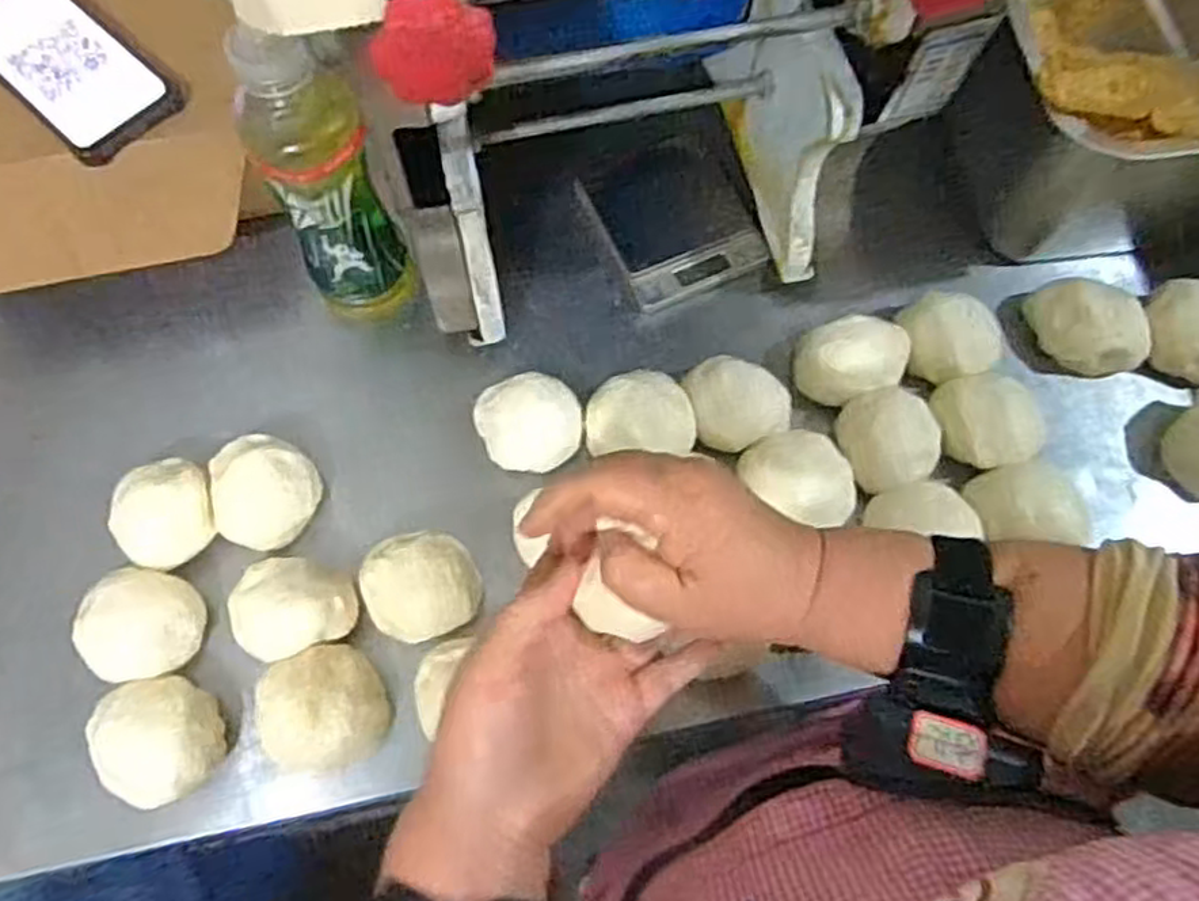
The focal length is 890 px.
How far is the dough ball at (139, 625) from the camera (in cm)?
54.3
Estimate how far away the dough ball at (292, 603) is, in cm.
54.3
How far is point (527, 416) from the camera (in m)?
0.575
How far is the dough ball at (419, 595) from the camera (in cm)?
54.7
